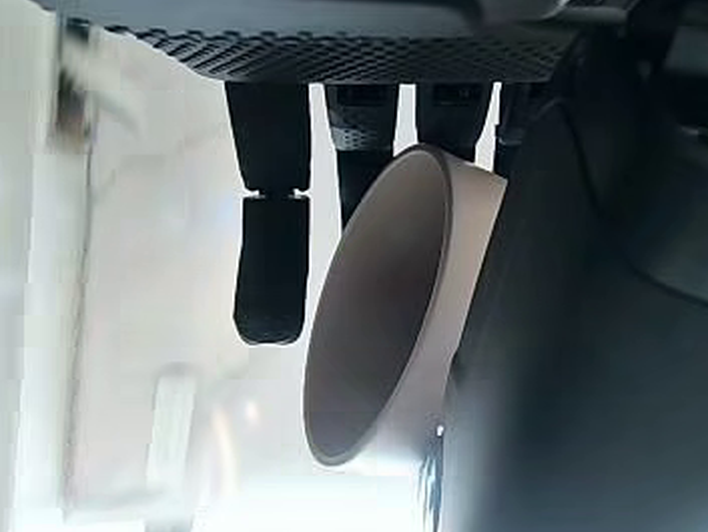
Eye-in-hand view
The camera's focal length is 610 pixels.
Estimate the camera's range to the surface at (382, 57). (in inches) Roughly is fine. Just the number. 4
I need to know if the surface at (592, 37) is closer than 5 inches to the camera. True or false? true
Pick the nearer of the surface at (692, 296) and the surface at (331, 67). surface at (692, 296)
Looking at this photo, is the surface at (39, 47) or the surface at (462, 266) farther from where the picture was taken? surface at (39, 47)
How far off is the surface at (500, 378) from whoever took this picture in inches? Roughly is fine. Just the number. 3
